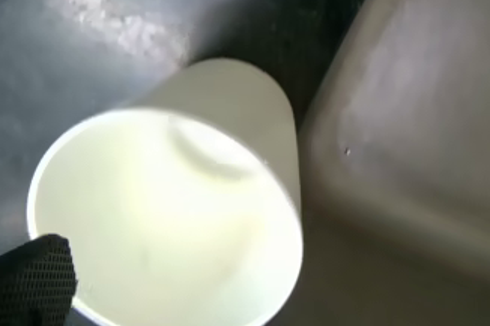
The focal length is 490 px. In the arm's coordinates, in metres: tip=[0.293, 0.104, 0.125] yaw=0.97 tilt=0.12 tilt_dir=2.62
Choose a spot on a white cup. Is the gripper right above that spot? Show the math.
White cup: pixel (181, 232)
Going straight down, the gripper lands at: (318, 83)
Offset right in the image ≈ -0.047 m
Offset up in the image ≈ -0.041 m
Image right, in the arm's axes = (cos(yaw), sin(yaw)) = (cos(0.97), sin(0.97)) = (0.565, 0.825)
Image up, in the arm's axes = (-sin(yaw), cos(yaw)) = (-0.825, 0.565)
Move = offset right * image right + offset up * image up = -0.047 * (0.565, 0.825) + (-0.041) * (-0.825, 0.565) = (0.007, -0.062) m
New position = tip + move = (0.293, 0.104) + (0.007, -0.062) = (0.300, 0.042) m
Length of the move = sqrt(0.007^2 + (-0.062)^2) = 0.062 m
Lined up (within 0.02 m)? 0.062 >= 0.02, so no
